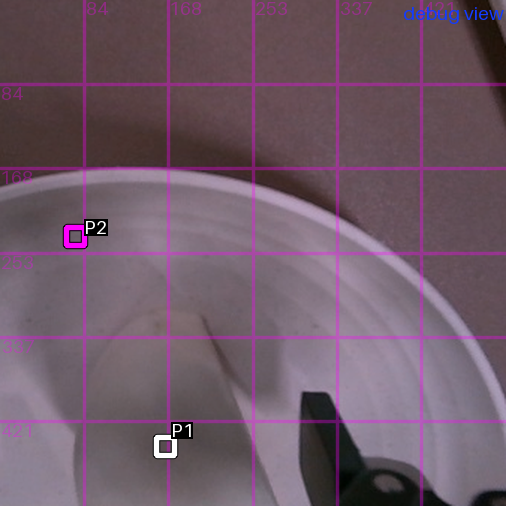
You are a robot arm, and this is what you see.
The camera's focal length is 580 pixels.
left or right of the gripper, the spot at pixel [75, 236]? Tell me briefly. Confirmed: left.
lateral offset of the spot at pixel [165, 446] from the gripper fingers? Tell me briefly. 0.006 metres right to line up with the spot at pixel [165, 446].
